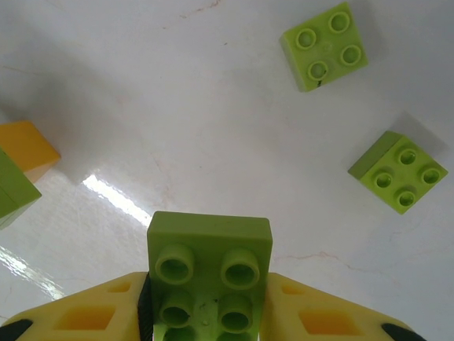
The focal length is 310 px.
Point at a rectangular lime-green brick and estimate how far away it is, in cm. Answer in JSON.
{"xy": [324, 50], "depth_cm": 14.8}
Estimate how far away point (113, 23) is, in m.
0.17
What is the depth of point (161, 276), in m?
0.08
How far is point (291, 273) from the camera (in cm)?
20.5
